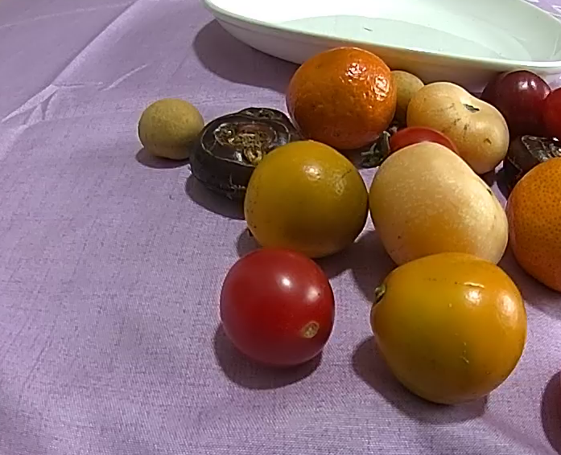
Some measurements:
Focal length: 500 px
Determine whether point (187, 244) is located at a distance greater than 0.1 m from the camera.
yes
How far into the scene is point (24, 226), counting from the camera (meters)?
Point (24, 226) sits about 0.180 m away.
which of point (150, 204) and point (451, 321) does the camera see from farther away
Point (150, 204) lies farther out.
